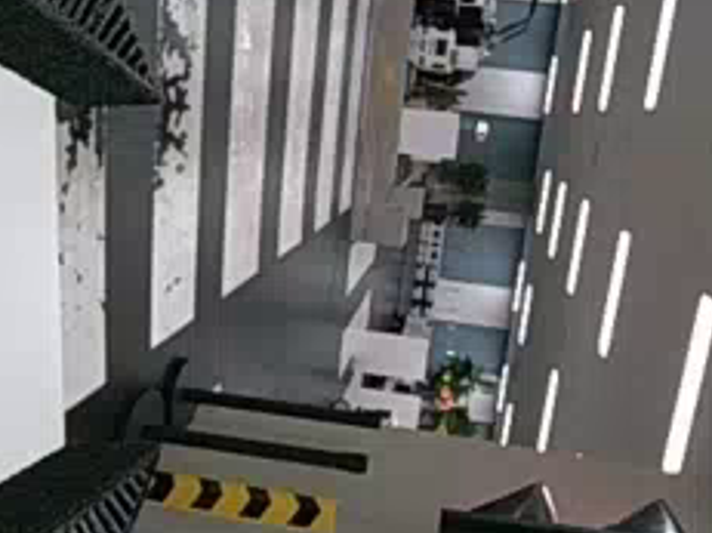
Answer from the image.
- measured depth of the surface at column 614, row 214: 690 centimetres
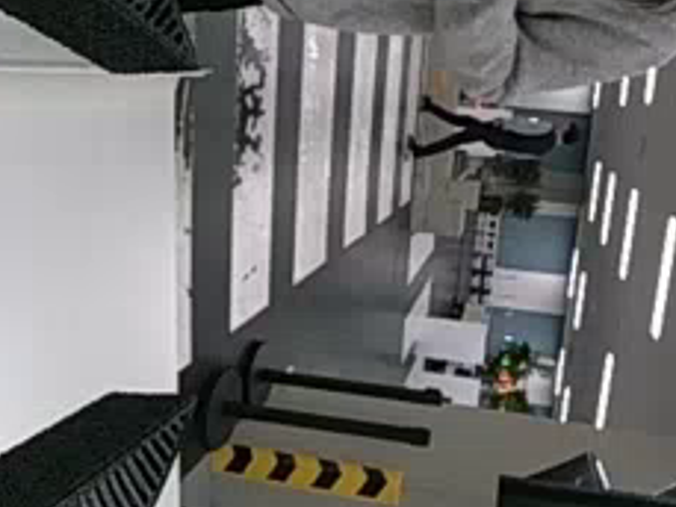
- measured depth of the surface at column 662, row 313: 603 centimetres
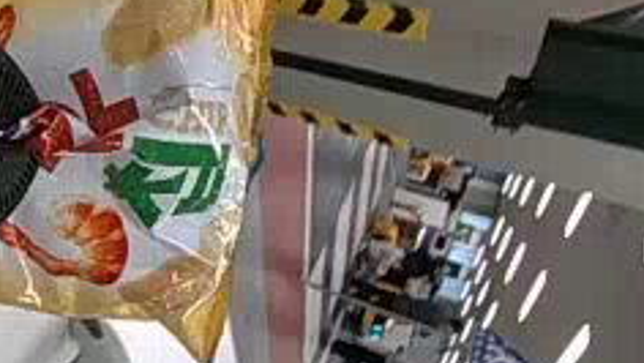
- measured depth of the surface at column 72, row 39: 24 centimetres
